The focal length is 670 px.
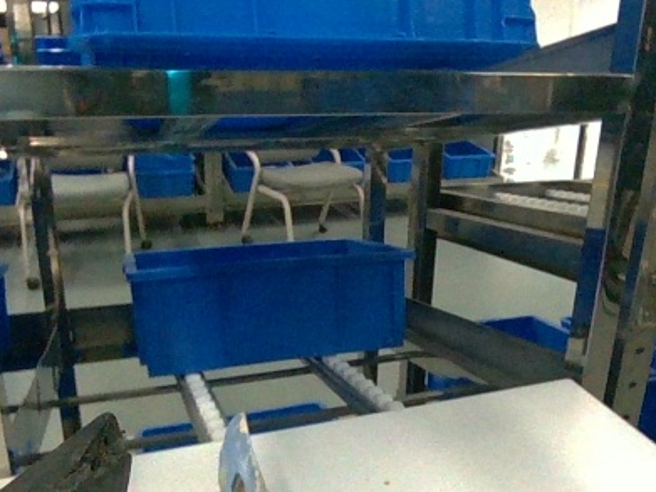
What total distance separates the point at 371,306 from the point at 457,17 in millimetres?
629

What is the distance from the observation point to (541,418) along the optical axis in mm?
701

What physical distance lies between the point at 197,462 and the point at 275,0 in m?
0.414

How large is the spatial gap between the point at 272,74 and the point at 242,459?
1.044ft

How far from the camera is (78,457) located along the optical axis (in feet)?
0.279

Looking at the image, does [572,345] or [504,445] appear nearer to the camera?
[504,445]

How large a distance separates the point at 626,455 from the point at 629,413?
24.1cm

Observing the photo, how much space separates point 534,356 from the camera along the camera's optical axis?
0.942 m

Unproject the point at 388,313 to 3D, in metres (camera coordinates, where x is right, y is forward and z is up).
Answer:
(0.106, 1.169, -0.119)

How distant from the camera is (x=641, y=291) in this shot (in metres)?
0.801

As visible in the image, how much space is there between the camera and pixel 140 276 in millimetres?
1025

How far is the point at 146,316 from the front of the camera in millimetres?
1046

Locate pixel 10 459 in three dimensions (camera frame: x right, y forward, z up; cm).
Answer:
(-28.2, 59.4, -19.0)

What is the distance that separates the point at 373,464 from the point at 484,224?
66.6cm

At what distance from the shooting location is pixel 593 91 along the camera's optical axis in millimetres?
678

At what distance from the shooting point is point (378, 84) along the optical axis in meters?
0.594

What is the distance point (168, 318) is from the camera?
3.447ft

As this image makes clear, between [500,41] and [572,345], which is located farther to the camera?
[572,345]

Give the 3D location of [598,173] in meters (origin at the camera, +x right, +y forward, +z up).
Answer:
(0.300, 0.744, 0.079)

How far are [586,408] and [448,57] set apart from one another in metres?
0.400
